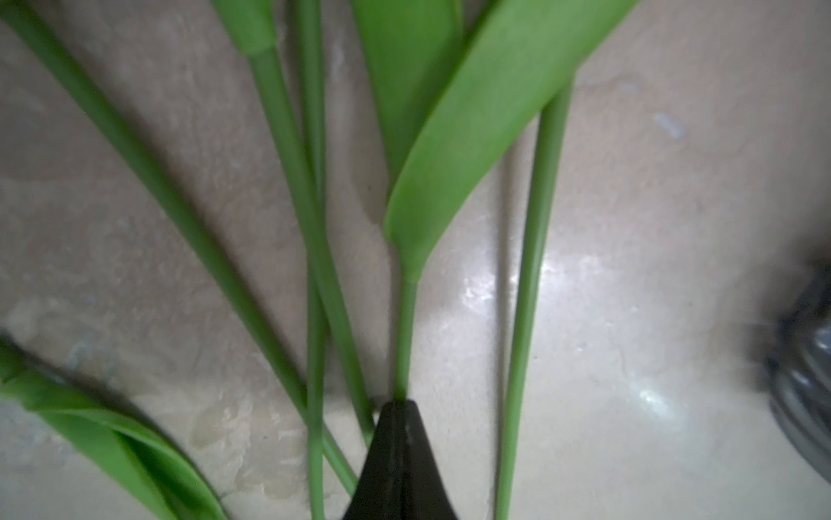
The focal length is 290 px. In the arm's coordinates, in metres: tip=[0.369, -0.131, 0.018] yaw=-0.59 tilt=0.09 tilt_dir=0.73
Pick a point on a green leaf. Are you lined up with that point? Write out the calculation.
Green leaf: pixel (125, 448)
Spot straight below the gripper: (396, 404)
Error right in the picture ≈ -0.087 m
Error up in the picture ≈ -0.007 m
Picture right, in the arm's axes = (cos(yaw), sin(yaw)) = (cos(-0.59), sin(-0.59)) = (0.831, -0.556)
Picture up, in the arm's axes = (-sin(yaw), cos(yaw)) = (0.556, 0.831)
Move = error right * picture right + error up * picture up = -0.087 * (0.831, -0.556) + (-0.007) * (0.556, 0.831) = (-0.076, 0.043) m
New position = tip + move = (0.369, -0.131) + (-0.076, 0.043) = (0.293, -0.088) m
Length of the move = sqrt((-0.076)^2 + 0.043^2) = 0.087 m
Lined up (within 0.02 m)? 0.087 >= 0.02, so no
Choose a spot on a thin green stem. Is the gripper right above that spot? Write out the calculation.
Thin green stem: pixel (555, 112)
Spot straight below the gripper: (396, 404)
Error right in the picture ≈ 0.032 m
Error up in the picture ≈ 0.085 m
Picture right, in the arm's axes = (cos(yaw), sin(yaw)) = (cos(-0.59), sin(-0.59)) = (0.831, -0.556)
Picture up, in the arm's axes = (-sin(yaw), cos(yaw)) = (0.556, 0.831)
Move = error right * picture right + error up * picture up = 0.032 * (0.831, -0.556) + 0.085 * (0.556, 0.831) = (0.074, 0.053) m
New position = tip + move = (0.369, -0.131) + (0.074, 0.053) = (0.443, -0.078) m
Length of the move = sqrt(0.074^2 + 0.053^2) = 0.091 m
Lined up (within 0.02 m)? 0.091 >= 0.02, so no
